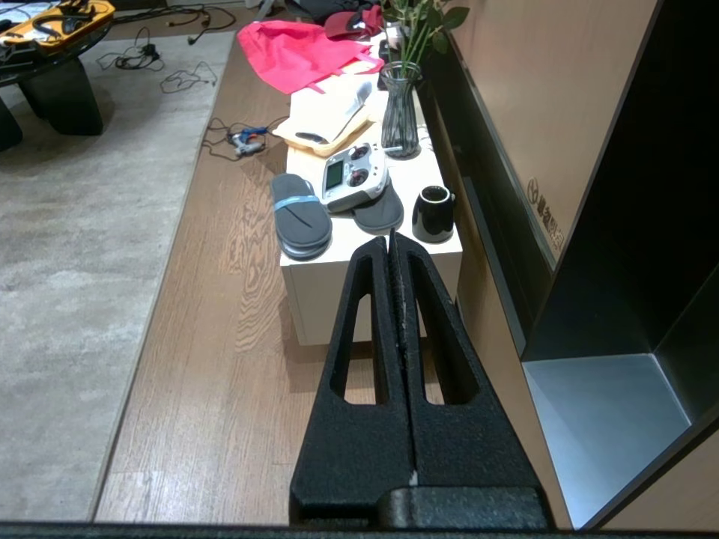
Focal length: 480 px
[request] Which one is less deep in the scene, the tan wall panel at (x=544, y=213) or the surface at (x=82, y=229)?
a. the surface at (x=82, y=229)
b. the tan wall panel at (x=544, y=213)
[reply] b.
